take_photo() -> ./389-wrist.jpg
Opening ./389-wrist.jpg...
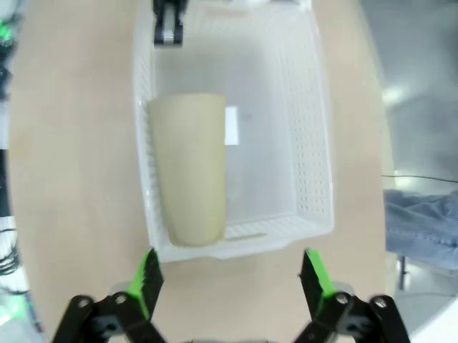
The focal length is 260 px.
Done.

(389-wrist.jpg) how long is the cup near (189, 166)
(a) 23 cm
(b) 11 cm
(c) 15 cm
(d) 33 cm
c
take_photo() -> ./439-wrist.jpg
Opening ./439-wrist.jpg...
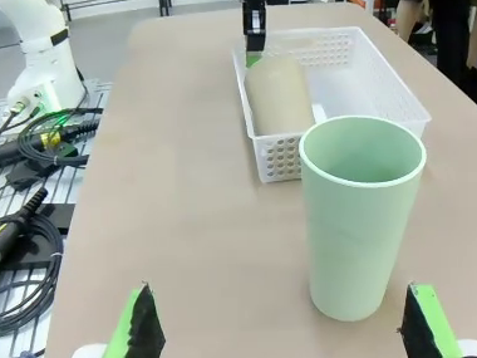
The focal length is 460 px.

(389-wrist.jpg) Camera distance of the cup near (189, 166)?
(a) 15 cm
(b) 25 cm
b
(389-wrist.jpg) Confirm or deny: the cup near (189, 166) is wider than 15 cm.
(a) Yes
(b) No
b
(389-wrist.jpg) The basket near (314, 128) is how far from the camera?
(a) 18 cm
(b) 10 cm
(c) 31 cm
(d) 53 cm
c
